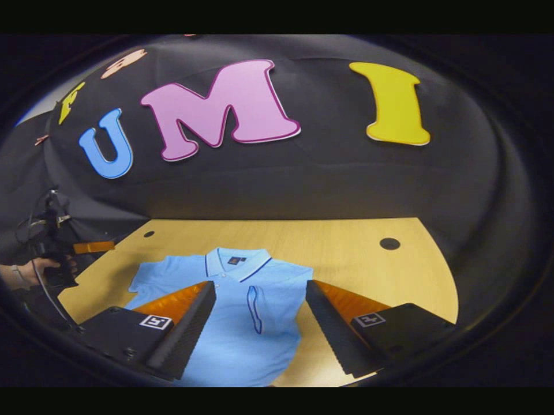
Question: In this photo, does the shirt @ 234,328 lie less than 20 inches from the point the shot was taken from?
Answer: yes

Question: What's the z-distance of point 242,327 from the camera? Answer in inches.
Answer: 11.2 inches

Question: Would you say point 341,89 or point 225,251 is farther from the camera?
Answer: point 225,251

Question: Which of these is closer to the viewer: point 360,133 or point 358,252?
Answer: point 360,133

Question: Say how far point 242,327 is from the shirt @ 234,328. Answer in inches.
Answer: 0.7 inches

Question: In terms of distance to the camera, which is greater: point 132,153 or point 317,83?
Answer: point 132,153

